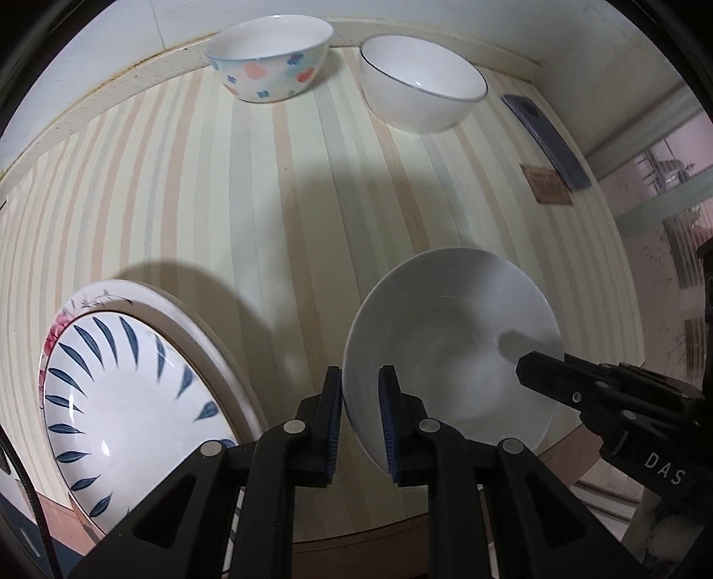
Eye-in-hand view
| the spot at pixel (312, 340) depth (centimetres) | 16.5 |
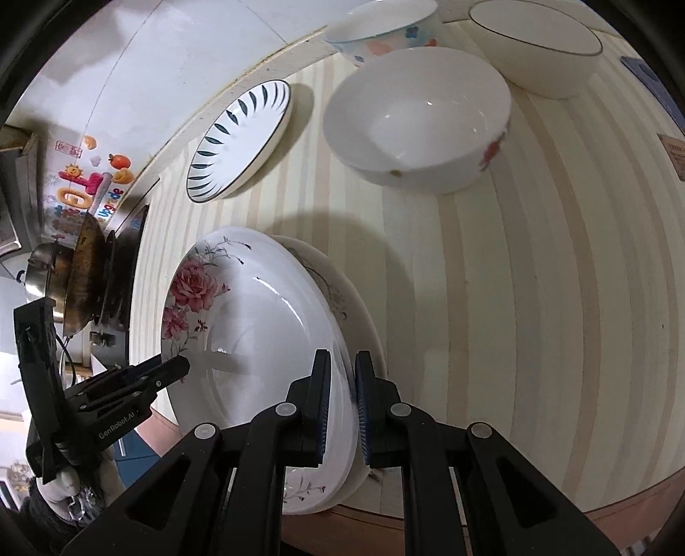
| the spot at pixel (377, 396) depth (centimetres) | 8.4 |
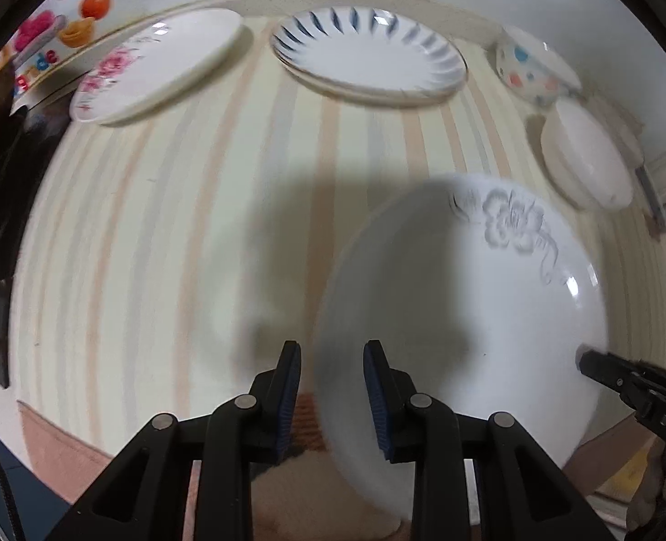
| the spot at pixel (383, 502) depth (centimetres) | 8.4 |
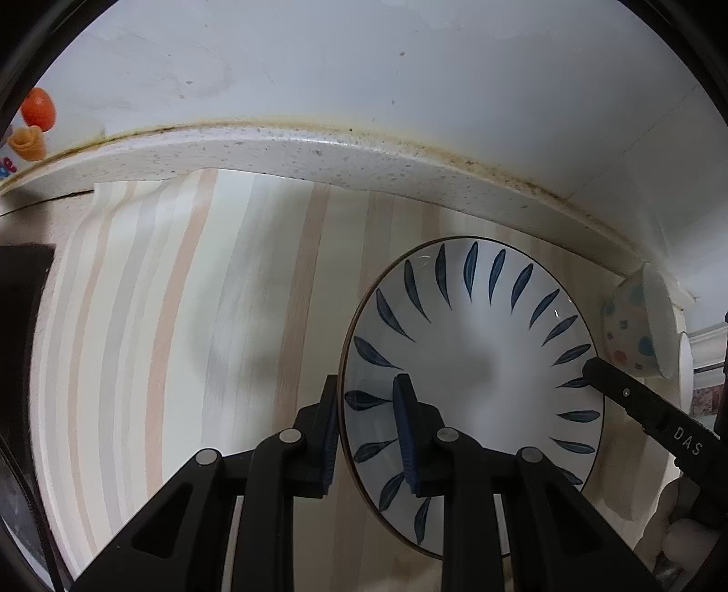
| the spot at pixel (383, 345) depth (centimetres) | 13.7 |
